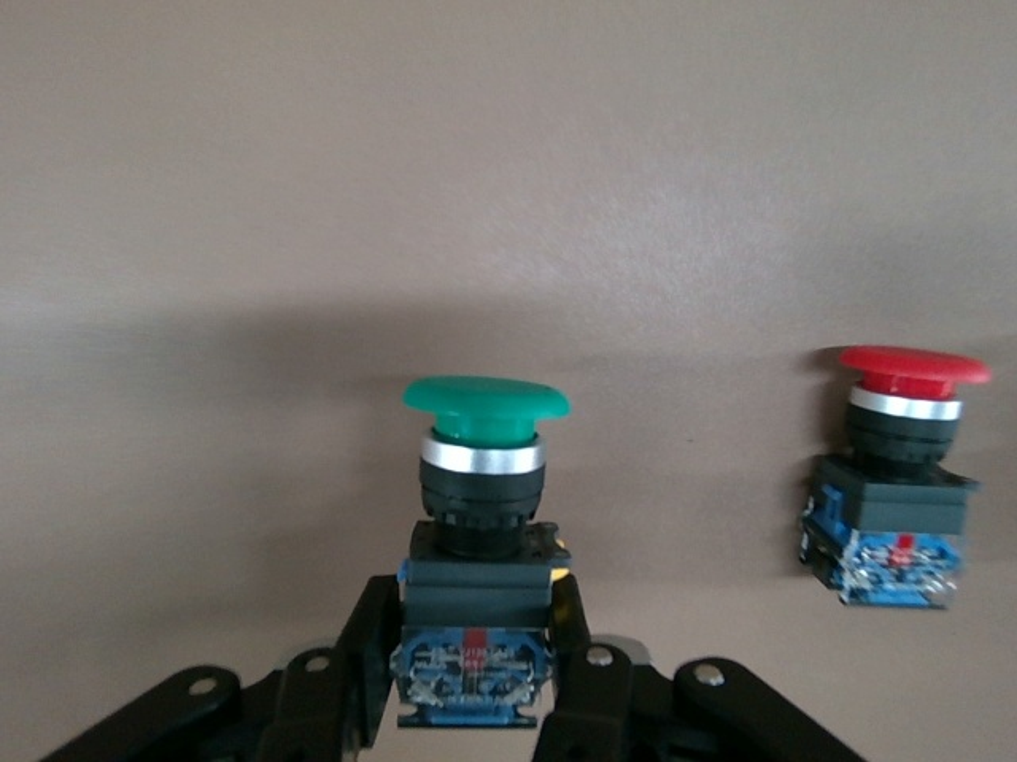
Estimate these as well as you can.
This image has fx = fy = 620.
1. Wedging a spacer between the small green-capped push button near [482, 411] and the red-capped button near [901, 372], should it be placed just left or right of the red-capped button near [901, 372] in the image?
left
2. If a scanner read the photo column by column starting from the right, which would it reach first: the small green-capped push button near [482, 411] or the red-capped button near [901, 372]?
the red-capped button
